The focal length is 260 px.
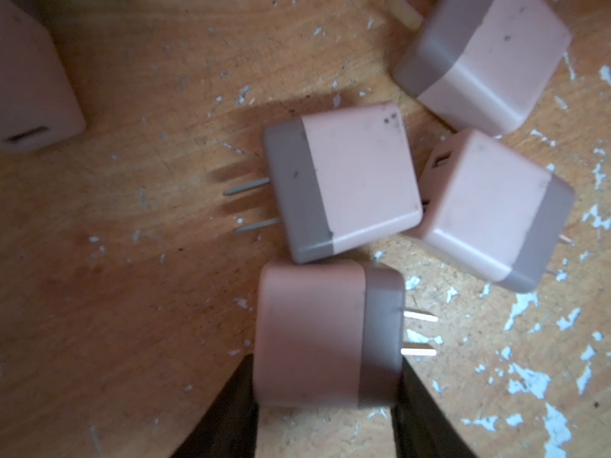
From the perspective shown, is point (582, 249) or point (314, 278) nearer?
point (314, 278)

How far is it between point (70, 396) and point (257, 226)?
88 mm

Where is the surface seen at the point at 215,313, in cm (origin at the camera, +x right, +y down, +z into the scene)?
(-3.4, 3.0, 10.2)

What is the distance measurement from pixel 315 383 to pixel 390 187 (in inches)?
2.36

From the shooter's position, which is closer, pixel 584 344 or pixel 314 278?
pixel 314 278

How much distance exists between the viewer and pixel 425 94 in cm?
9.4

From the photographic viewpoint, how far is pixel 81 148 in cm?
9.5

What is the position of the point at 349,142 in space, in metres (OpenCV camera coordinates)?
(0.014, -0.025, 0.076)

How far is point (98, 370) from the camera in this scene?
10.0 cm

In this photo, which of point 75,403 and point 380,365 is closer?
point 380,365

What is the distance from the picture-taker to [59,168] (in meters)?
0.095

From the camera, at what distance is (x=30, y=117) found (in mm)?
76

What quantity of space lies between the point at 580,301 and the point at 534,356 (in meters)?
0.033

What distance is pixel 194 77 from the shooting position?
0.317ft

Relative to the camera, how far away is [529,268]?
0.268 ft

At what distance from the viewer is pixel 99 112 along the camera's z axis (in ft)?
0.312

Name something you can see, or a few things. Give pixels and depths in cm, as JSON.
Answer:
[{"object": "pink plug", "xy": [327, 336], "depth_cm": 7.8}]

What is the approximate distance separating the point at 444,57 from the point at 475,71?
0.036 feet
